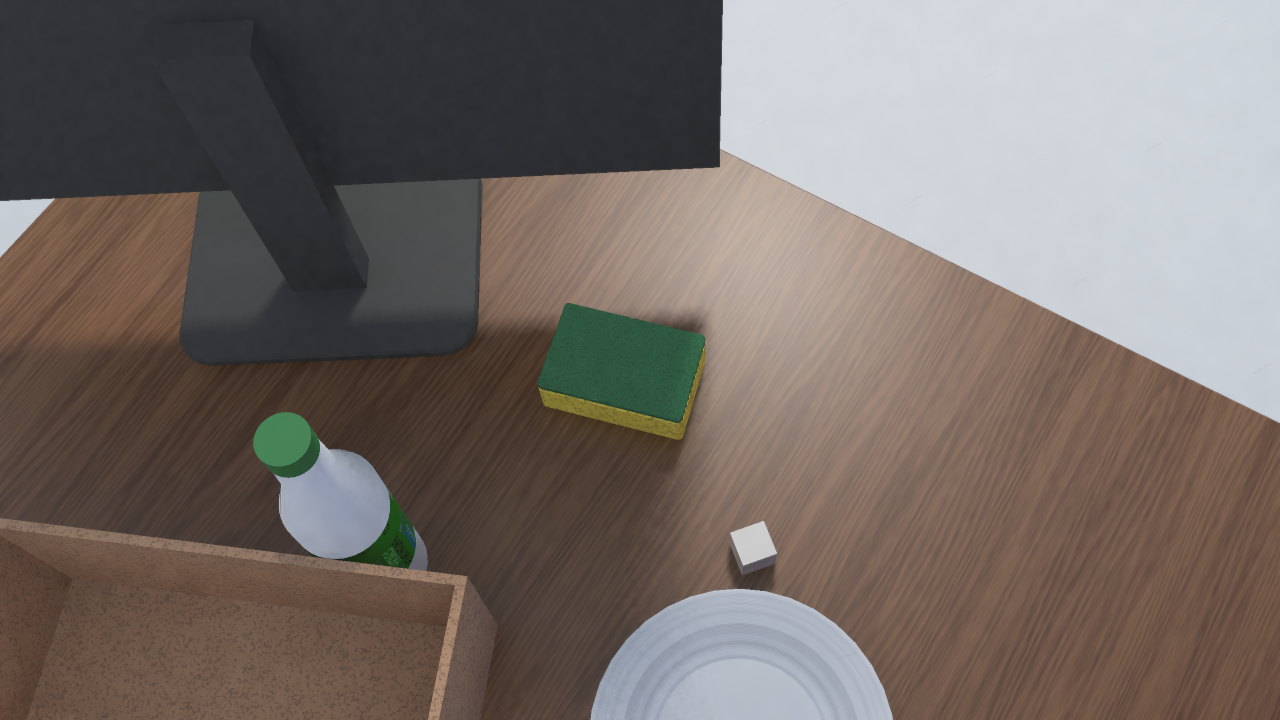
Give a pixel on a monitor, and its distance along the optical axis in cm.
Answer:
(345, 123), 80.6 cm

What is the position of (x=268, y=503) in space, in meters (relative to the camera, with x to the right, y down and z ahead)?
(-0.258, 0.100, 0.890)

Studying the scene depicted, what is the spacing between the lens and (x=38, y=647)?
2.747 ft

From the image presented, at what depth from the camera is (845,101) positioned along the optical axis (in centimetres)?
179.1

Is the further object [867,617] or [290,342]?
[290,342]

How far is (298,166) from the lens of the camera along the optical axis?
802mm

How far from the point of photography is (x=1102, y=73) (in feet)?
5.875

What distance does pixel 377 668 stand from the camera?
0.835m

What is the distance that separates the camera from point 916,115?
177.5 centimetres

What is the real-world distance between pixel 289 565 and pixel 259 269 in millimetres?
293

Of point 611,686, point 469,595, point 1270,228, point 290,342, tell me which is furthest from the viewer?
point 1270,228

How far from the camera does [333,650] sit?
2.761ft

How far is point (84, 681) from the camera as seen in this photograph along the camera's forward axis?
0.841 metres

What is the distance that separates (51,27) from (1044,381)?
67.3 cm

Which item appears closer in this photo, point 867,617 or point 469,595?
point 469,595

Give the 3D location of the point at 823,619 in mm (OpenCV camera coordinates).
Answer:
(117, 165, 814)

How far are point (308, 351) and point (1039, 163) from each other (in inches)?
45.35

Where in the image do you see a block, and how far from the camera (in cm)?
[753, 548], 83.7 cm
